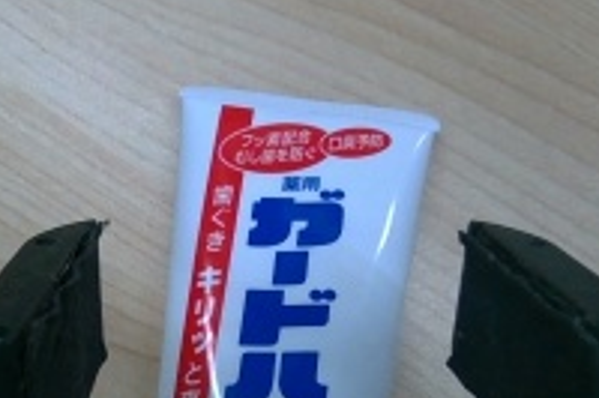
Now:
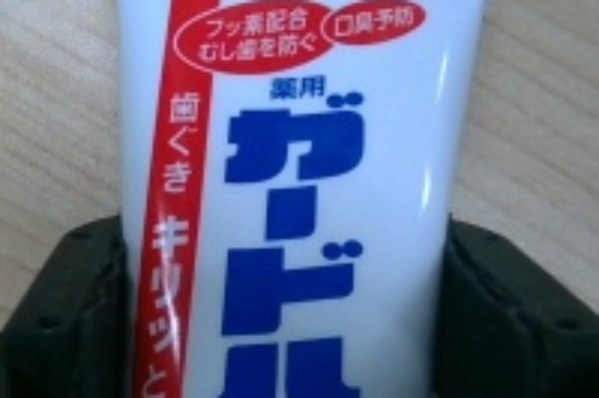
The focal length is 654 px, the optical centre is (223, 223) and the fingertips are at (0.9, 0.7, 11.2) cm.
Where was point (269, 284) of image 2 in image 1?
[272, 314]
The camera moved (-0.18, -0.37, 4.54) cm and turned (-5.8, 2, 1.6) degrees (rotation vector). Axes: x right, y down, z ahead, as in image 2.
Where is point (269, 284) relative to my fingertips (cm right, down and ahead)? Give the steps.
In image 1: (272, 314)
Lens distortion: small
Without the rotation = (272, 314) rotated by (5.8, -2, -1.6) degrees = (250, 246)
Parallax in y = 246 - 284 = -38 px
Pixels from centre = 246 - 223 = 23 px
Depth = (focal length * move down - pixels from centre * move ahead) / parallax = (654 * (-0.37) - 23 * 4.54) / (-38) = (-241.98 - 104.42) / (-38) = -346.4 / (-38) = 9.1 cm
Right of the camera = (x - centre x) * depth / focal length = (269 - 223) * 9.1 / 654 = 0.6 cm
Down from the camera = (y - centre y) * depth / focal length = (284 - 223) * 9.1 / 654 = 0.8 cm
Offset = (right, down, depth) - fingertips = (0.6, 0.8, 9.1) - (0.9, 0.7, 11.2) = (-0.3, 0.1, -2.1) cm
Between the fingers? yes
